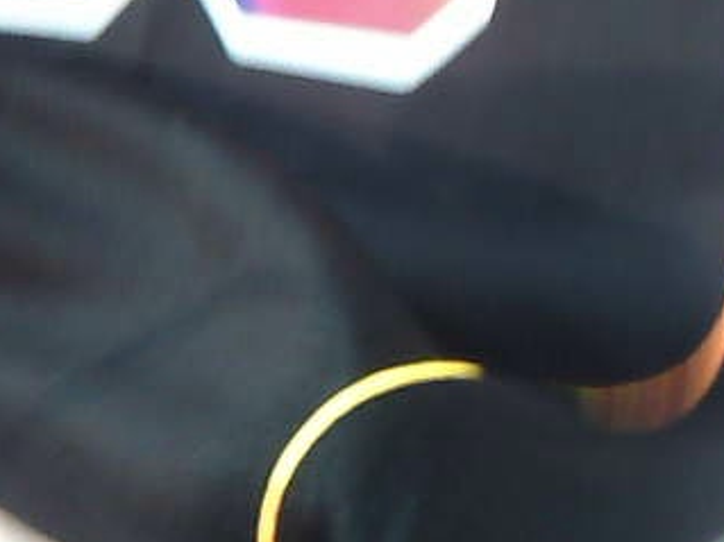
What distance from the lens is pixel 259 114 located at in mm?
306

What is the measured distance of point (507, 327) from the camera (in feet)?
0.845

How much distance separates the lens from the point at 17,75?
0.353m

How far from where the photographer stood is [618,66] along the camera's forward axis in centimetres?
24.6

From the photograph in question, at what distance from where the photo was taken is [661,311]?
9.47 inches

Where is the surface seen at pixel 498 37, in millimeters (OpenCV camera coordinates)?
(35, -61, 263)

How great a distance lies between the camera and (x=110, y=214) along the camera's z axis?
1.065ft

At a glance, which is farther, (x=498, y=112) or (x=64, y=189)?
(x=64, y=189)

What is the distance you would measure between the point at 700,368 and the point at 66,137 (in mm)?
210

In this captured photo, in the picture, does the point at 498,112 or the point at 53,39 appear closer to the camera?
the point at 498,112

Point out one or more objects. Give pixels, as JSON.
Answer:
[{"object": "jersey", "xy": [489, 518]}]

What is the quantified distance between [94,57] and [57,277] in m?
0.071

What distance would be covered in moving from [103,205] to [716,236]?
0.186 m

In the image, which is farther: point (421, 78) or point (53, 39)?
point (53, 39)

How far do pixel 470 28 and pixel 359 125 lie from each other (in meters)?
0.042

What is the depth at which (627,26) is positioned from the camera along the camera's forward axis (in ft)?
0.805

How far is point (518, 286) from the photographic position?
0.256 m

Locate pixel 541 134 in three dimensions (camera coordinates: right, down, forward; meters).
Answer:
(0.045, -0.034, 0.256)
